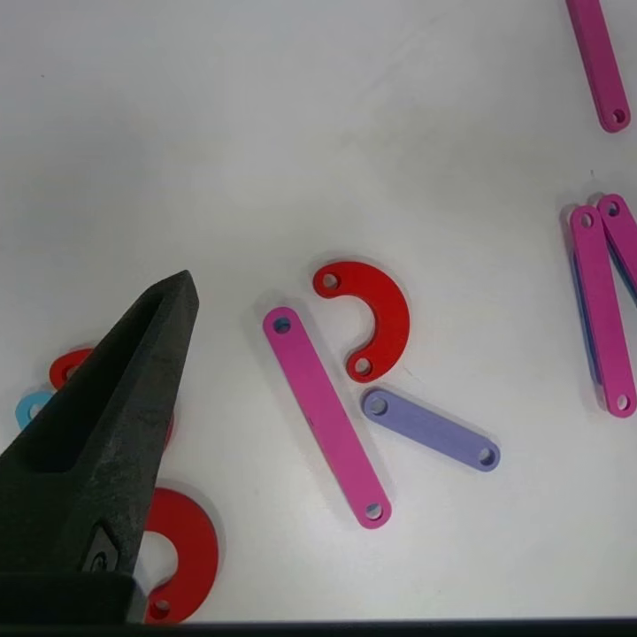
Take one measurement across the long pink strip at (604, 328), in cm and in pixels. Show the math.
Real span ≈ 13.2 cm
Edges: (581, 206), (622, 417)
Span in pixels = √((622 - 581)² + (417 - 206)²) = 215 px
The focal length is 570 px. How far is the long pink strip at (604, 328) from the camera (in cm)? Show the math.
Distance from the camera = focal length × real span / span in pixels = 570 × 13.2 / 215 = 35.0 cm
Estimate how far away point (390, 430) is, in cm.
32.4
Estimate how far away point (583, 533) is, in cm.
34.7
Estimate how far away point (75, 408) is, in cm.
8.6
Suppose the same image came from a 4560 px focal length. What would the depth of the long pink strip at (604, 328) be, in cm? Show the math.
Distance from the camera = focal length × real span / span in pixels = 4560 × 13.2 / 215 = 280.0 cm
